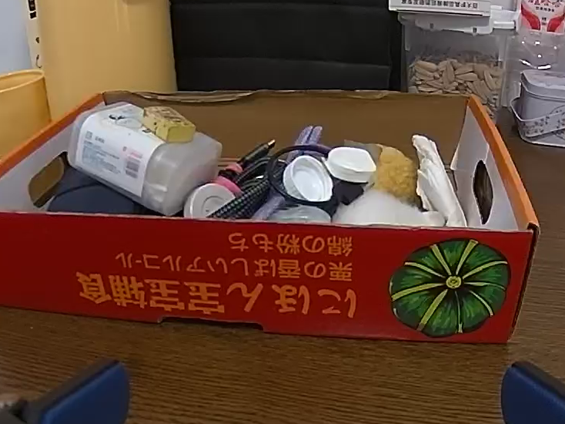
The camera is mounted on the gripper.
Taking the red box at (279,277) as the reference point, is the green striped pumpkin to the right or to the left in the picture? Right
Judging by the photo, is the green striped pumpkin more to the left or more to the right than the white bottle cap at (348,163)? Right
Does the green striped pumpkin come in narrower than 3 centimeters? No
In the image, to move the red box at (279,277) to the white bottle cap at (348,163), is the direction down or up? Up
If the robot picked up the white bottle cap at (348,163) and carried it over to the green striped pumpkin, would it move up or down in the image? Down
